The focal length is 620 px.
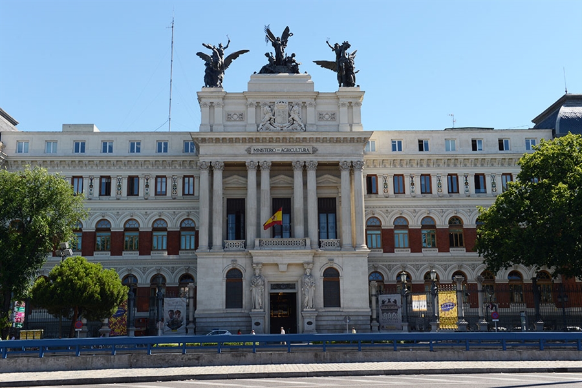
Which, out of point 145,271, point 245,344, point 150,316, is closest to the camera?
point 245,344

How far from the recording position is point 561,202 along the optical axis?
46.4 metres

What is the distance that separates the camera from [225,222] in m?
57.7

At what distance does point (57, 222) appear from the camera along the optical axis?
46.1 m

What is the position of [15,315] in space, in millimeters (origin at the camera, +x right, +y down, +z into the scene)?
(-24092, 10616, 54469)

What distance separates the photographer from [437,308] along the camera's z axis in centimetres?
4366

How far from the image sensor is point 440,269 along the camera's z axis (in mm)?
59500

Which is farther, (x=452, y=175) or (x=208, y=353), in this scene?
(x=452, y=175)

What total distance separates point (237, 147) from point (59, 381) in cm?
3342

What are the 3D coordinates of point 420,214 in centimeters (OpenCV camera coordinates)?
(1259, 199, 6072)

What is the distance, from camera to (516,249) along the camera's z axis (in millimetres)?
49844

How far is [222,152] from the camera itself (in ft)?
184

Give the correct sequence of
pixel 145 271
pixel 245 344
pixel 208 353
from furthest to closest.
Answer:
1. pixel 145 271
2. pixel 245 344
3. pixel 208 353

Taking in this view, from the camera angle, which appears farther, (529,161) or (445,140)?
(445,140)

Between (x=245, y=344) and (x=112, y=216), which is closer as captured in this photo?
(x=245, y=344)

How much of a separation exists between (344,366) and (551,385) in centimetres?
905

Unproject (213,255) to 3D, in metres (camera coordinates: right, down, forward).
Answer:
(-6.78, 5.37, 54.12)

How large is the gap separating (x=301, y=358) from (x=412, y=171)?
35490mm

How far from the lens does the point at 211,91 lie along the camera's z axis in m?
57.0

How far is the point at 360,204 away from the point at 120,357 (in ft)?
102

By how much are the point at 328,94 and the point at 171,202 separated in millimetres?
18236

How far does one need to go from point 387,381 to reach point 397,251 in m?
37.1

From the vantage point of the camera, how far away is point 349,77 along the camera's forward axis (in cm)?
5850
